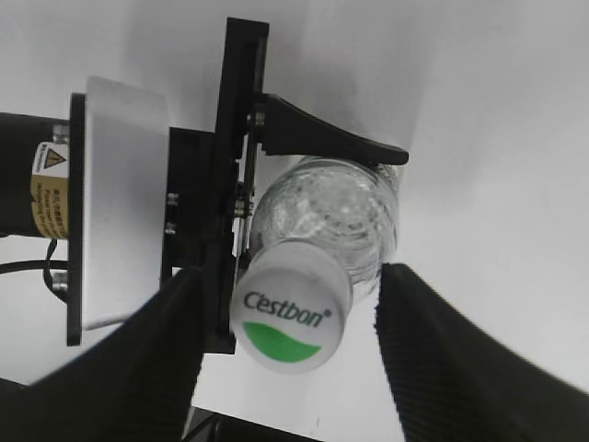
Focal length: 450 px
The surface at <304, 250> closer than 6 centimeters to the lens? No
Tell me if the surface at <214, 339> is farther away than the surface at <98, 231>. Yes
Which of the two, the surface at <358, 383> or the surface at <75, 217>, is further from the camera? surface at <358, 383>
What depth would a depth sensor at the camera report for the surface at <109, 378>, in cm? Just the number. 7
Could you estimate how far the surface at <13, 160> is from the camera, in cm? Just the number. 19
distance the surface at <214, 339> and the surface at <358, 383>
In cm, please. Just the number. 14
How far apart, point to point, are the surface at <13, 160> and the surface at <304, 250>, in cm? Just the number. 14
